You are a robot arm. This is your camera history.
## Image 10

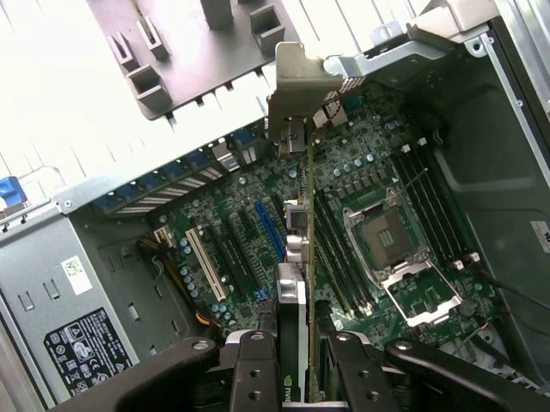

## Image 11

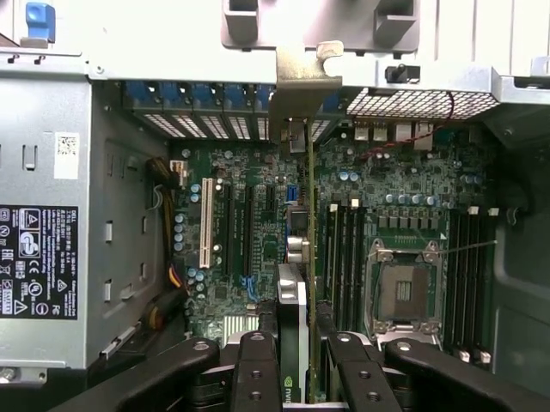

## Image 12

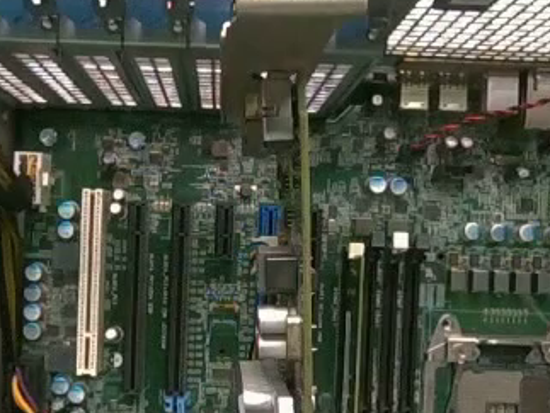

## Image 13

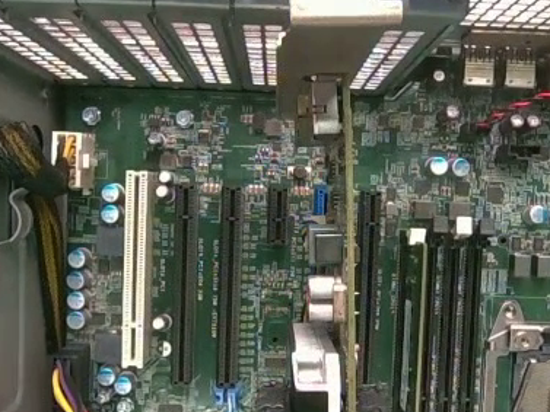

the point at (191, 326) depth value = 0.26 m
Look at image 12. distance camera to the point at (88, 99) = 0.29 m
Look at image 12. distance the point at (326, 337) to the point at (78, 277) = 0.12 m
